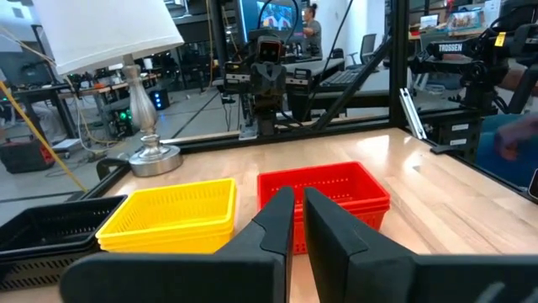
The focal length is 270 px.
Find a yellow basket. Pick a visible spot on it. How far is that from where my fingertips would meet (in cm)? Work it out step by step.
Where the fingertips would meet: at (296, 201), depth ≈ 11.0 cm
Yellow basket: at (171, 219), depth ≈ 40.8 cm
Forward = object depth − fingertip depth = 40.8 − 11.0 = 29.8 cm
Right of the fingertips ≈ -16.1 cm
Down from the fingertips ≈ 7.9 cm
Distance = √(forward² + right² + down²) = √(29.8² + (-16.1)² + 7.9²) = 34.8 cm
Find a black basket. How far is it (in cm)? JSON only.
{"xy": [47, 236], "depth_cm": 40.6}
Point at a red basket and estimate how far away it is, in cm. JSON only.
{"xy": [342, 180], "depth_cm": 40.4}
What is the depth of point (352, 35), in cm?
448.2
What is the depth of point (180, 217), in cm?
40.8
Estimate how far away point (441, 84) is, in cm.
331.0
